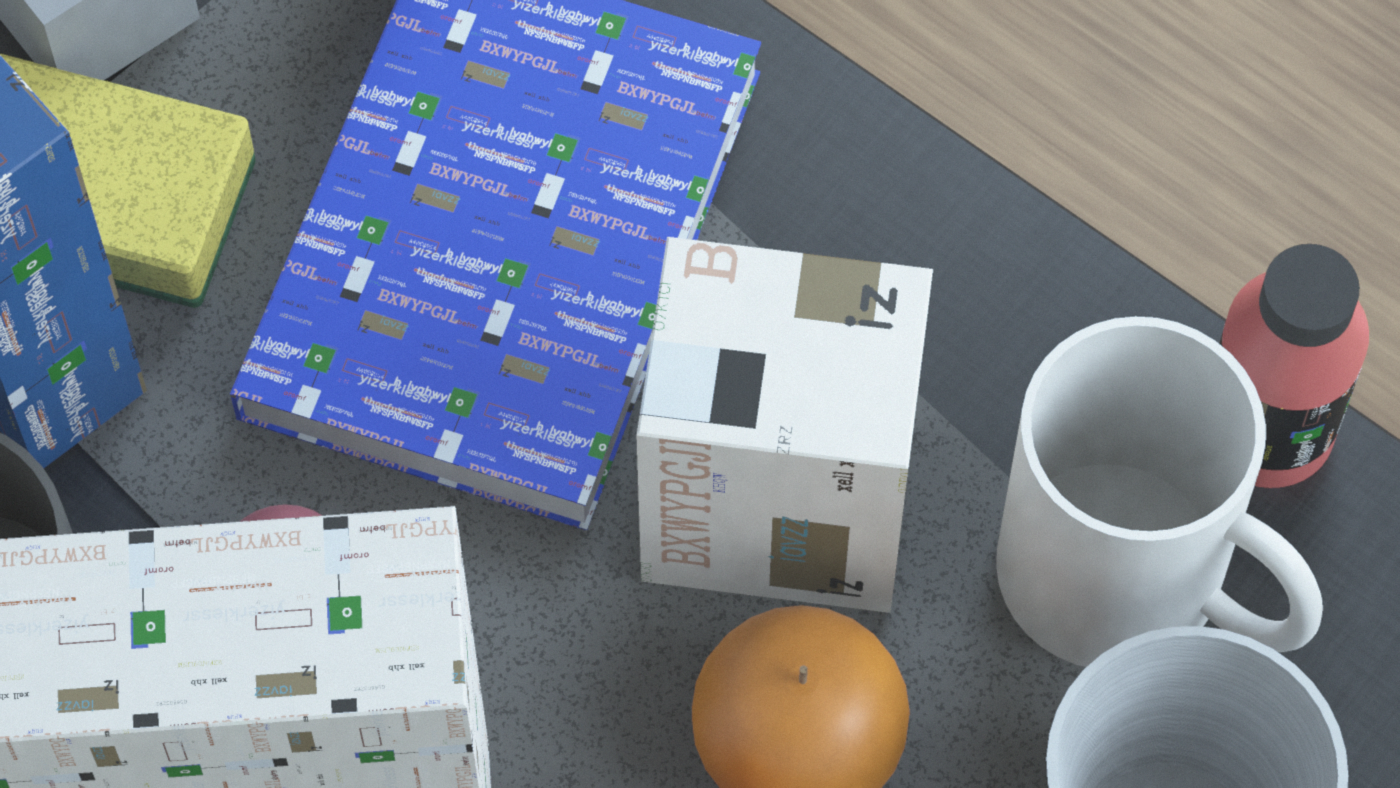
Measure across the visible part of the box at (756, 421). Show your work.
Real span ≈ 8.3 cm
Edge pixels: (641, 407), (911, 440)
Apparent span = √((911 - 641)² + (440 - 407)²) = 272 px
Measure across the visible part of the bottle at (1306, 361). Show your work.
Real span ≈ 3.9 cm
Edge pixels: (1249, 376), (1367, 346)
Apparent span = √((1367 - 1249)² + (376 - 346)²) = 122 px
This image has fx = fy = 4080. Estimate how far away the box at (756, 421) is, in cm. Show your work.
Depth = focal length · real span / apparent span = 4080 · 8.3 / 272 = 124.5 cm
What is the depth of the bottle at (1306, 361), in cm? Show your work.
Depth = focal length · real span / apparent span = 4080 · 3.9 / 122 = 130.4 cm
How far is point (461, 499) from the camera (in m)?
1.367
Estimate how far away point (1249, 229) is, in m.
2.121
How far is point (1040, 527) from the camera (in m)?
1.269
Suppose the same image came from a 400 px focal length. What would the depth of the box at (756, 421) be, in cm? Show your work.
Depth = focal length · real span / apparent span = 400 · 8.3 / 272 = 12.2 cm
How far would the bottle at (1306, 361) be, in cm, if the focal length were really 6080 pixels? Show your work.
Depth = focal length · real span / apparent span = 6080 · 3.9 / 122 = 194.4 cm
